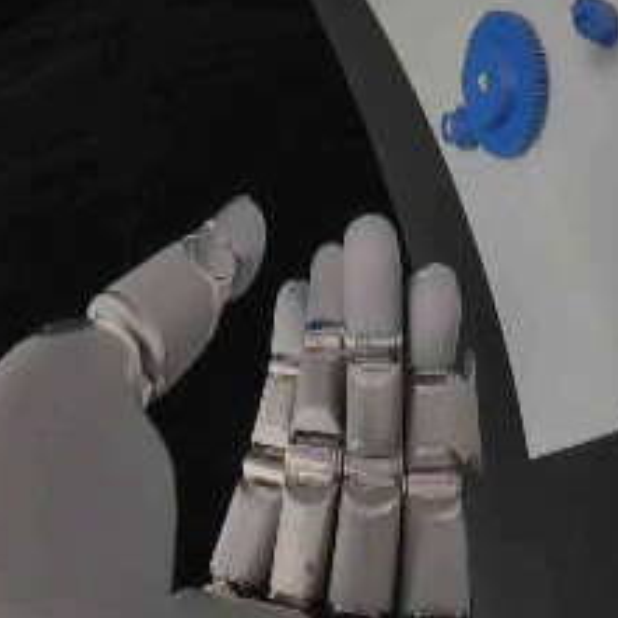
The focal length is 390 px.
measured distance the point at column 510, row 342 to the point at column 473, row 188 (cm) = 8.2
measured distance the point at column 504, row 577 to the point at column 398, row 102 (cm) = 33.8
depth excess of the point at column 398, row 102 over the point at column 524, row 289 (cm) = 15.3
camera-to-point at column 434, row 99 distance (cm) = 27.6
